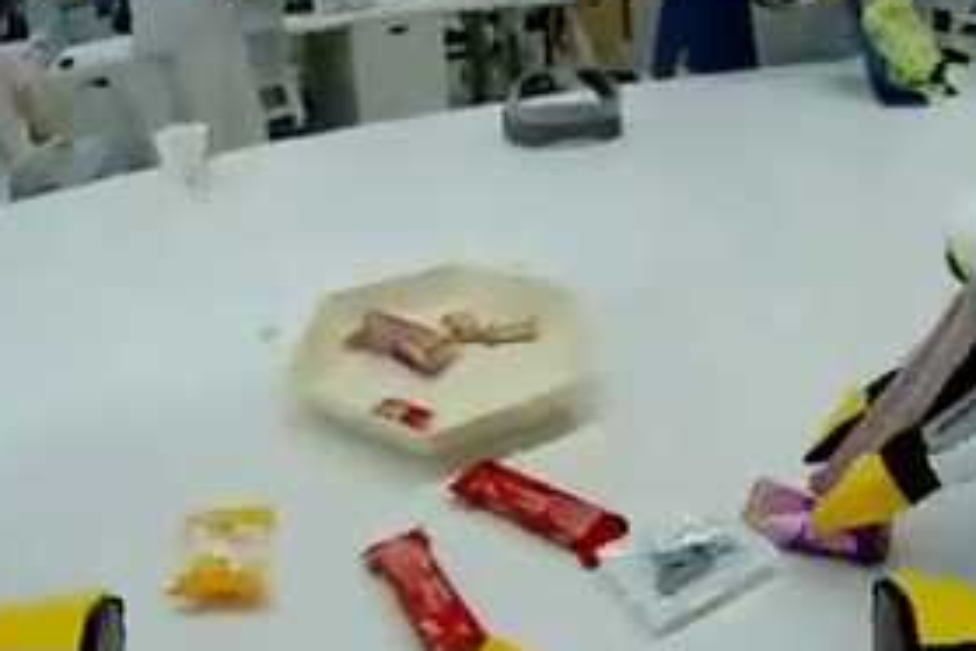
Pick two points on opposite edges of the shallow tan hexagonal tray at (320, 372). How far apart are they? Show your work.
Actual size ≈ 20.2 cm
Edges: (291, 384), (582, 342)
Size in pixels = √((582 − 291)² + (384 − 342)²) = 294 px
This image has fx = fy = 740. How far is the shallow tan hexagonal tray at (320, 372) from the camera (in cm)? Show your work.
Distance from the camera = focal length × actual size ÷ size in pixels = 740 × 20.2 ÷ 294 = 50.8 cm
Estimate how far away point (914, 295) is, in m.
0.570
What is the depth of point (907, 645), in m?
0.079
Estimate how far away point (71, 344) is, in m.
0.567
